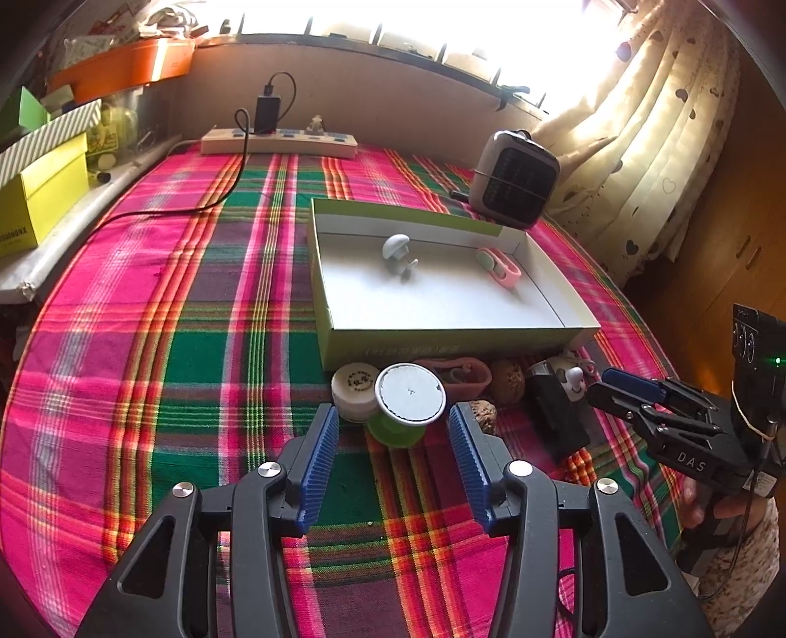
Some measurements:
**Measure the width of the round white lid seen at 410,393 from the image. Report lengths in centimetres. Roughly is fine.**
3 centimetres

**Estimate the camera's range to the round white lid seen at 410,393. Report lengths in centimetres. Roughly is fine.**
14 centimetres

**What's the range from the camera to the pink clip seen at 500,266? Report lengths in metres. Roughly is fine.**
0.28 metres

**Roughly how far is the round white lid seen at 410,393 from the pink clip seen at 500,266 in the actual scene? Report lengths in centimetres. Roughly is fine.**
19 centimetres

